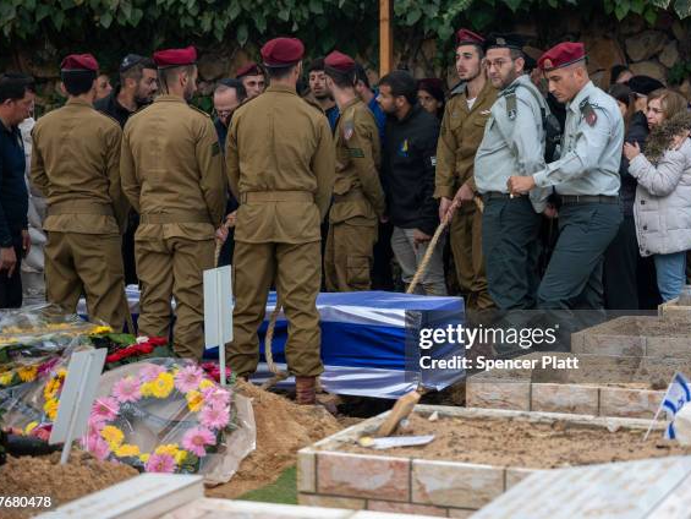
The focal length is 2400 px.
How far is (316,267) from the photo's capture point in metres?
13.7

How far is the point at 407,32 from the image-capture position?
67.4 ft

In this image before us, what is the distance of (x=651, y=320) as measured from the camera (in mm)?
13404

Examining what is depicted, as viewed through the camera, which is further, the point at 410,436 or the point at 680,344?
the point at 680,344

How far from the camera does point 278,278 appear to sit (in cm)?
1398

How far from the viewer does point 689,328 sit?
42.5 feet

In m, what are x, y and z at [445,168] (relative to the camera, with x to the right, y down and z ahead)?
(0.70, -0.64, 16.81)

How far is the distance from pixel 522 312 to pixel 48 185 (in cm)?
329

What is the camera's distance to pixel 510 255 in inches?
594

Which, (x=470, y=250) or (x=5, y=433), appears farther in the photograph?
(x=470, y=250)

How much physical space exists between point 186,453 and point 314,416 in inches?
83.4

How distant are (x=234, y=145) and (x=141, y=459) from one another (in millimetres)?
3650

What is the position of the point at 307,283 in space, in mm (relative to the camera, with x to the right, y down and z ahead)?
(-215, 136, 13624)

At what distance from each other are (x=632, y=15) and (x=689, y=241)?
328 centimetres

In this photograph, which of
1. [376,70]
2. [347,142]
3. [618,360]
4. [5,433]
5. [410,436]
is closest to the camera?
[410,436]

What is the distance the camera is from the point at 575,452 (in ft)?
23.8

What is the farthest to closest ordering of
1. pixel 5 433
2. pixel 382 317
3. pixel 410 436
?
pixel 382 317, pixel 5 433, pixel 410 436

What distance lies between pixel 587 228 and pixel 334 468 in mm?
7213

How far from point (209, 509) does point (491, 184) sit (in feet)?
33.3

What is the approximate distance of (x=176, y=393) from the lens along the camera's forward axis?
439 inches

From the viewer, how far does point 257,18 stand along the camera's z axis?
821 inches

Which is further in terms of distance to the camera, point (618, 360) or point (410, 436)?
point (618, 360)

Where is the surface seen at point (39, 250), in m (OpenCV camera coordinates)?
(-2.44, -0.07, 19.15)
